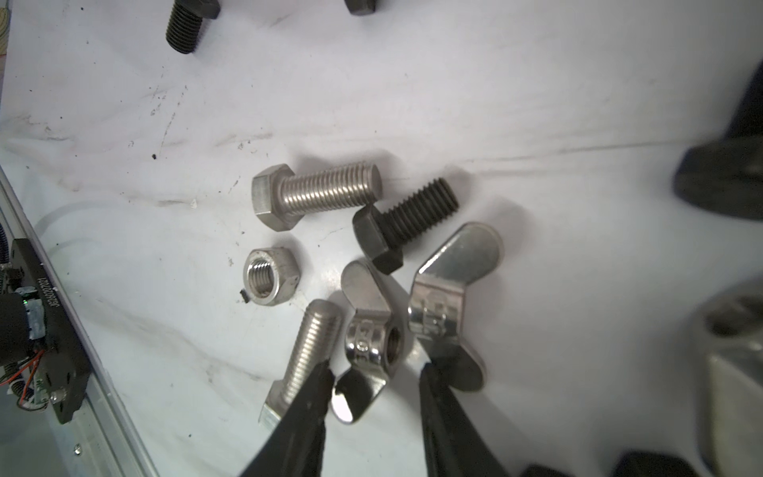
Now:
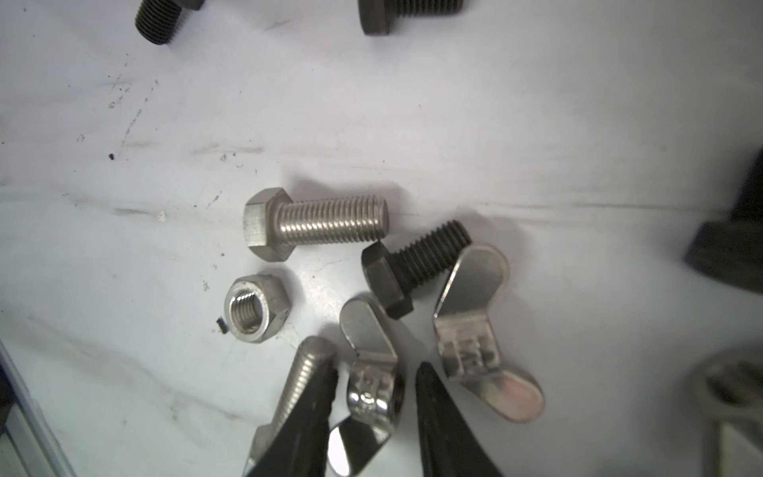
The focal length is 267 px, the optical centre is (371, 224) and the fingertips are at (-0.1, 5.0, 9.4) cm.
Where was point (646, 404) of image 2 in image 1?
[643, 350]
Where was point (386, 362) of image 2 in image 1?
[380, 316]
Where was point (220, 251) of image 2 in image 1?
[241, 230]
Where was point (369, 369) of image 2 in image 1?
[365, 323]
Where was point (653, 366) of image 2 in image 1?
[648, 310]
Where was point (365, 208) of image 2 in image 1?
[355, 173]
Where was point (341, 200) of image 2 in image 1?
[335, 169]
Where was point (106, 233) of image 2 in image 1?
[152, 222]
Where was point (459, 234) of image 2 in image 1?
[443, 191]
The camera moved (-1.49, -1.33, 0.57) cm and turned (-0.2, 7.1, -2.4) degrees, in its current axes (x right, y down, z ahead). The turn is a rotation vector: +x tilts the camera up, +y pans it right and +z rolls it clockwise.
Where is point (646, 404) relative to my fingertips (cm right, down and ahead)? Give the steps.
Match in image 1: (643, 350)
Lens distortion: small
Without the rotation = (643, 350) rotated by (0.2, -7.1, 2.4) degrees = (578, 345)
Shift in x = 578 - 646 = -68 px
Pixels from centre = 578 - 371 = 207 px
Depth = (focal length * move right - pixels from centre * move ahead) / shift = (267 * (-1.49) - 207 * 0.57) / (-68) = (-397.83 - 117.99) / (-68) = -515.82 / (-68) = 7.6 cm
Right of the camera: about 7.8 cm
Down from the camera: about 4.8 cm
From the fingertips = (right, down, depth) - fingertips = (7.8, 4.8, 7.6) - (-0.1, 5.0, 9.4) = (7.9, -0.2, -1.8) cm
Would the fingertips close on that exact spot? no
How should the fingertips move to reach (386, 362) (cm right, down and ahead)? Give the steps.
Match in image 1: (380, 316)
Lens distortion: small
Without the rotation = (380, 316) rotated by (0.2, -7.1, 2.4) degrees = (343, 315)
Shift in y = 315 - 362 = -47 px
Pixels from centre = 315 - 224 = 91 px
Depth = (focal length * move down - pixels from centre * move ahead) / shift = (267 * (-1.33) - 91 * 0.57) / (-47) = (-355.11 - 51.87) / (-47) = -406.98 / (-47) = 8.7 cm
Right of the camera: about 0.5 cm
Down from the camera: about 4.2 cm
From the fingertips = (right, down, depth) - fingertips = (0.5, 4.2, 8.7) - (-0.1, 5.0, 9.4) = (0.6, -0.8, -0.7) cm
Would the fingertips close on that exact spot? maybe
